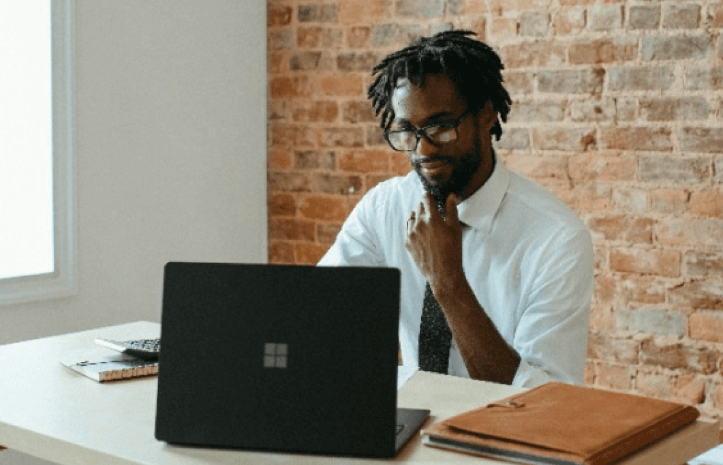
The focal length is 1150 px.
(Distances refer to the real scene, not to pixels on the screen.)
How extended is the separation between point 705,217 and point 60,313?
1.92m

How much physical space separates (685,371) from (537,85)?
0.91m

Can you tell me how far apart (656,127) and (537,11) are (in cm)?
51

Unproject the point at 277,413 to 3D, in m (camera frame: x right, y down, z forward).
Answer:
(-0.11, 0.24, 1.56)

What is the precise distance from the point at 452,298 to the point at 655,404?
0.66 m

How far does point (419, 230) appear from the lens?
2355 mm

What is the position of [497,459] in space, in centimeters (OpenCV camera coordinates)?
(18, 30, 153)

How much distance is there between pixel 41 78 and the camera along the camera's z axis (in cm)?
343

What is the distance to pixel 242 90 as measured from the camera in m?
4.00

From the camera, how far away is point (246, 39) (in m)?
3.99

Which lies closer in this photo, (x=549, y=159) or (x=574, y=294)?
(x=574, y=294)

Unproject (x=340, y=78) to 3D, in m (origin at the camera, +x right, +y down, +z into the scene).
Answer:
(-0.07, -0.52, 3.83)

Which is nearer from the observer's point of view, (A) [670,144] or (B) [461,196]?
(B) [461,196]

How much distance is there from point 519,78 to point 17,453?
6.11 feet

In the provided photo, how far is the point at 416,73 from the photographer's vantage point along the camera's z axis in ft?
7.95

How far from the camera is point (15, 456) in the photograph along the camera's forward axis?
343 centimetres

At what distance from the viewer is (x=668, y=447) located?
1.60m

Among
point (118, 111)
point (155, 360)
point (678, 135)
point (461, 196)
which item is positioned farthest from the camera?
point (118, 111)

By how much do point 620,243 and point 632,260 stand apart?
60 mm

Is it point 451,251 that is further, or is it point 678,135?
point 678,135

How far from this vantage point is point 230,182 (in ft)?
13.1

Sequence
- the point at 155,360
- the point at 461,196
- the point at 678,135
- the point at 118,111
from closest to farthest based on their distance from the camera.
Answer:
1. the point at 155,360
2. the point at 461,196
3. the point at 678,135
4. the point at 118,111

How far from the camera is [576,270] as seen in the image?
2.27 metres
